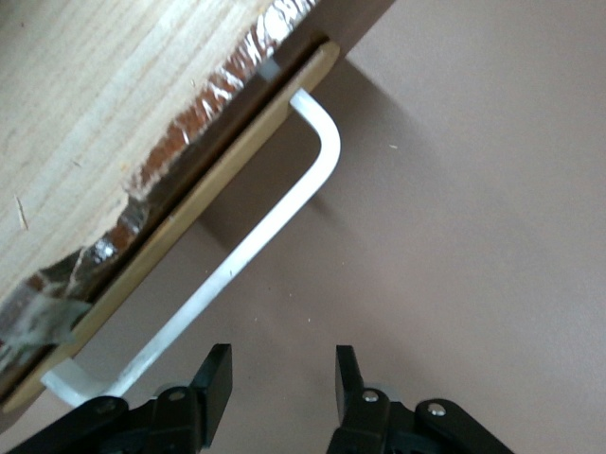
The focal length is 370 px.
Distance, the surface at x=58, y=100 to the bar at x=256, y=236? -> 12.5 cm
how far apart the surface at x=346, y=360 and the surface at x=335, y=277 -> 15.0 cm
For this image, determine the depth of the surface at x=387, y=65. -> 27.2 cm
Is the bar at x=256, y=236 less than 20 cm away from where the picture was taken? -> yes
